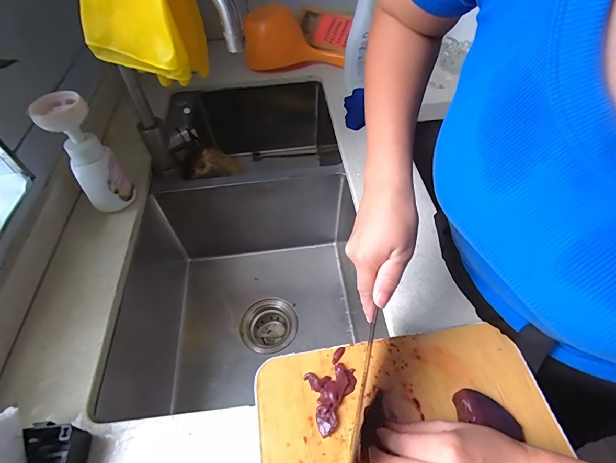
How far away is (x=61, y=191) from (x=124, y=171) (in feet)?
0.332

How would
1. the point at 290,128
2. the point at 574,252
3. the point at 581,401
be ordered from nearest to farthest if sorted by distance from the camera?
the point at 574,252 → the point at 581,401 → the point at 290,128

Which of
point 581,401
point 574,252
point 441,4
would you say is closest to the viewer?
point 574,252

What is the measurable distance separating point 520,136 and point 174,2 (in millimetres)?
389

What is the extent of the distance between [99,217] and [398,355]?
1.644 ft

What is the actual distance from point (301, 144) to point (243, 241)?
389mm

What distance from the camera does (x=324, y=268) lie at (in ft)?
2.420

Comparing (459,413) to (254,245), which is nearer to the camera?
(459,413)

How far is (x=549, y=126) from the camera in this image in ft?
0.594

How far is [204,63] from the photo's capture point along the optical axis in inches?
18.62

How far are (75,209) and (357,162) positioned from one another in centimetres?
48.2

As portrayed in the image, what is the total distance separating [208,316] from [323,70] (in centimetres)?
62.9

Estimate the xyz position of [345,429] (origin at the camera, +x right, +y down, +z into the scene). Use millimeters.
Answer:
(38, 199, 346)

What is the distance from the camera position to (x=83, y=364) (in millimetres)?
412

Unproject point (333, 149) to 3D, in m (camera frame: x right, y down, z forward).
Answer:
(0.069, -0.222, 0.933)

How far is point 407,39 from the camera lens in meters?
0.338

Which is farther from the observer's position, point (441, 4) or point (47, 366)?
point (47, 366)

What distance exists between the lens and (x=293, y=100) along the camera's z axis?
0.898 m

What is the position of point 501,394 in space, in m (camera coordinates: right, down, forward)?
(0.205, 0.173, 0.364)

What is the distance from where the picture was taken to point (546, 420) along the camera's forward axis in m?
0.344

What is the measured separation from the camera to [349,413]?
0.355m

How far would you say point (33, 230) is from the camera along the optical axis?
19.42 inches

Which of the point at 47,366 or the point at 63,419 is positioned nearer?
the point at 63,419
